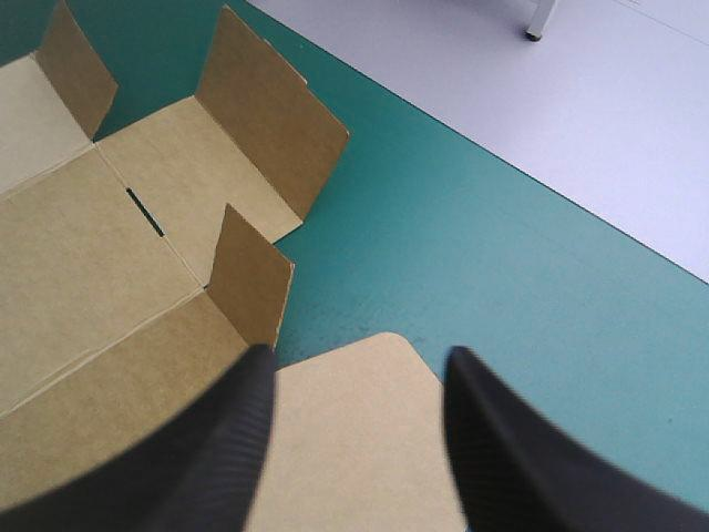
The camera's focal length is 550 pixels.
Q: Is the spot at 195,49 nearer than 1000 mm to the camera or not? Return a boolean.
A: true
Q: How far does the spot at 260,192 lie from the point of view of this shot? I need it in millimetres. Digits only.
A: 506
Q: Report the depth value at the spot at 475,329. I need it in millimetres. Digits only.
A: 460
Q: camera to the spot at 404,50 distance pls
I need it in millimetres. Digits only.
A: 1347
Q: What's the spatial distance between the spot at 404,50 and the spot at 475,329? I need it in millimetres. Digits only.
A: 1039
